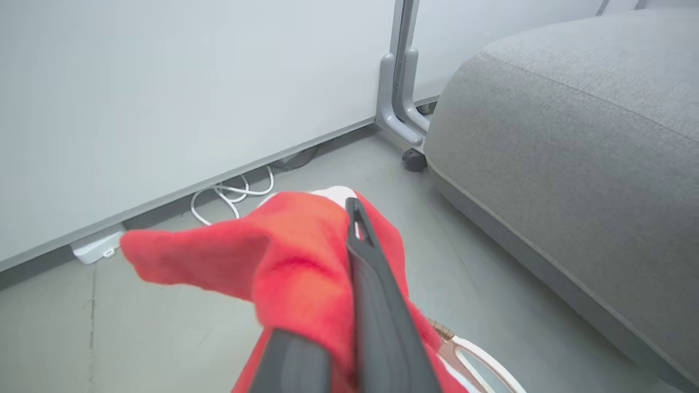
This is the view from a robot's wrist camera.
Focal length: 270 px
1. Tell me the distance from the viewpoint to the clothing at [295, 262].
About 2.7 inches.
2. Which of these is closer to the viewer: the point at [456, 124] or the point at [205, 185]?
The point at [456, 124].
3. am i right that the point at [527, 97] is further from camera than the point at [322, 355]
Yes.
